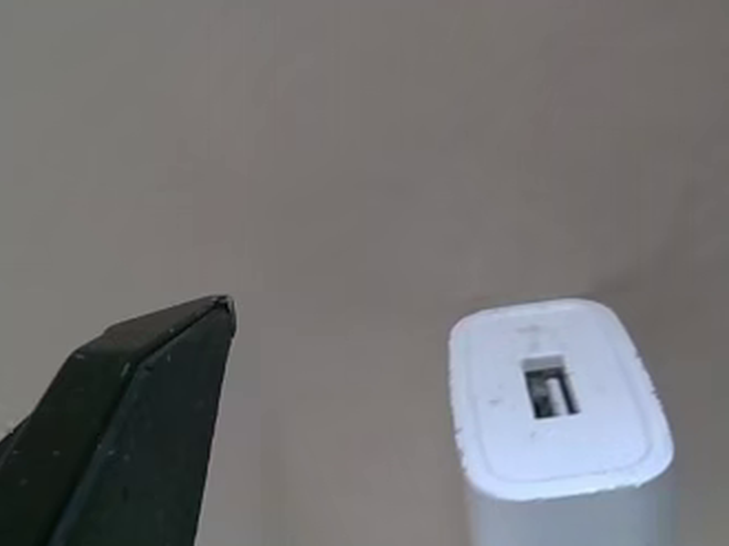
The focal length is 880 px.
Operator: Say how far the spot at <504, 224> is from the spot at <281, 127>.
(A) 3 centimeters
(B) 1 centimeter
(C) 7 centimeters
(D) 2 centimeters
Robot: A
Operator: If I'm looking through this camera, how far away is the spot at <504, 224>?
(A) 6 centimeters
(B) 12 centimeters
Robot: B
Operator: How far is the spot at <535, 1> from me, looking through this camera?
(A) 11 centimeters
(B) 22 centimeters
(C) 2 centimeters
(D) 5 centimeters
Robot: A
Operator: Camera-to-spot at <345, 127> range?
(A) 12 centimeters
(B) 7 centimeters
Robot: A
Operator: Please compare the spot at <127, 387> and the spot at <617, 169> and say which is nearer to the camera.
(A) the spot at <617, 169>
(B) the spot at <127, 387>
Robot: B
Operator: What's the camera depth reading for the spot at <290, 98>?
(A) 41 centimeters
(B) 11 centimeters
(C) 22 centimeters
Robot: B
